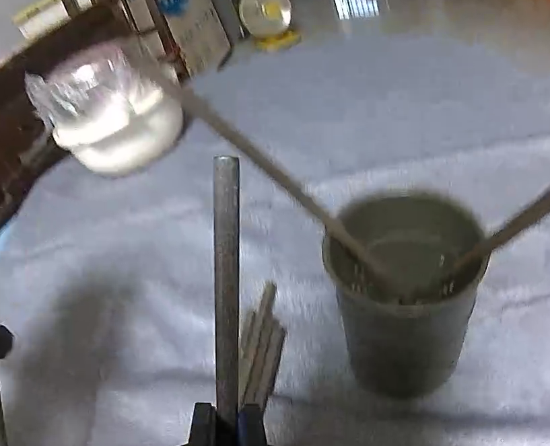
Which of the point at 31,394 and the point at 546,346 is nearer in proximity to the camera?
the point at 546,346

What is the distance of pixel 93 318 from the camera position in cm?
33.7

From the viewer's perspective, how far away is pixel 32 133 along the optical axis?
63.7 centimetres

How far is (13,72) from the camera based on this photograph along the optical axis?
58.8 cm

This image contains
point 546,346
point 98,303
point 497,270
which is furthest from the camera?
point 98,303

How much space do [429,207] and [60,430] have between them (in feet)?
0.978

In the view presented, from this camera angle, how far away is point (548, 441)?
17.5 cm

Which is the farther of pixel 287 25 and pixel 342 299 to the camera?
pixel 287 25

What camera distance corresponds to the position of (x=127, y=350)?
300mm

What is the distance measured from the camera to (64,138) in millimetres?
469

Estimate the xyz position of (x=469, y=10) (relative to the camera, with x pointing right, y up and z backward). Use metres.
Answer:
(1.483, 1.662, -2.588)

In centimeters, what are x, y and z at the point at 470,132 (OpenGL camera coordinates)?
(20.7, 10.3, -39.9)

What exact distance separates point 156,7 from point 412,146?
4.525 ft

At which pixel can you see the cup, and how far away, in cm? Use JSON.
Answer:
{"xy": [404, 309], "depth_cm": 15.9}

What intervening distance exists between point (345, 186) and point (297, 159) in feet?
0.238

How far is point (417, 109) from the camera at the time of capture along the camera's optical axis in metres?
0.452

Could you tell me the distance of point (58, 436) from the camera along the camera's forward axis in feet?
0.830

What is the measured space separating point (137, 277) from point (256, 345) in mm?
146
